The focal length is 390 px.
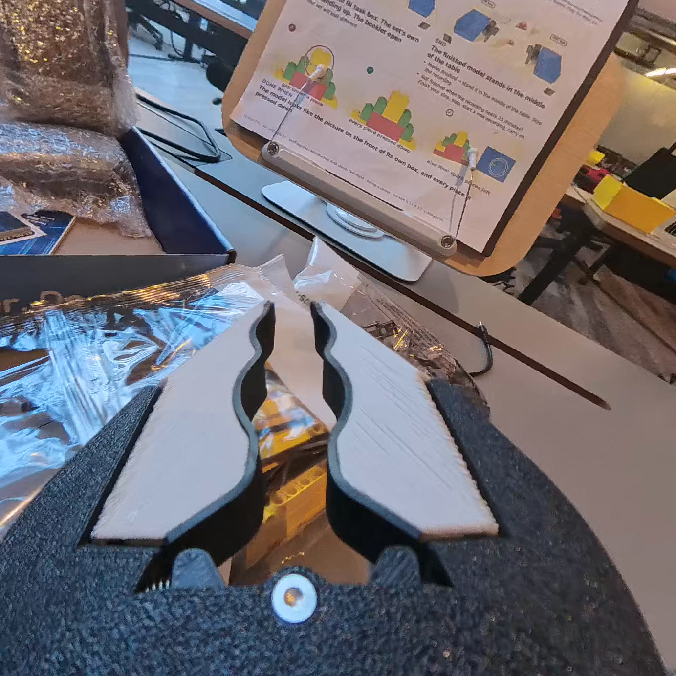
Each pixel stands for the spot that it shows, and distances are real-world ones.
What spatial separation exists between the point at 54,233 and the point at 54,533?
278 mm

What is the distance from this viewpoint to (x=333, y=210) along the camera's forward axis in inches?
20.56

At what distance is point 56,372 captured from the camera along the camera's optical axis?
0.16m

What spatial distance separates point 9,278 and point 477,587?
210mm

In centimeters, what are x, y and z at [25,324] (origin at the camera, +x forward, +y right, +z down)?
(17.3, -15.0, -0.7)

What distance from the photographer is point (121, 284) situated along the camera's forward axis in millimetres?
202

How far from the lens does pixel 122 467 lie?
70mm

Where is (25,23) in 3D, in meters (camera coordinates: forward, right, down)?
(0.263, -0.224, -0.225)

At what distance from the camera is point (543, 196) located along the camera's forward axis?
1.333 feet

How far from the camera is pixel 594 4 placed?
1.300 feet

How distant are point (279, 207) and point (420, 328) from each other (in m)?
0.25

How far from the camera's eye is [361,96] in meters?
0.39

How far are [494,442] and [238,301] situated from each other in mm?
170

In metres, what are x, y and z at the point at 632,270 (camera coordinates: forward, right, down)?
(1.560, 1.052, -0.247)

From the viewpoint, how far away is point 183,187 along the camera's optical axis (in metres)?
0.28

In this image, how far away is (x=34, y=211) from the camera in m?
0.26

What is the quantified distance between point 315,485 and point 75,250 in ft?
0.77
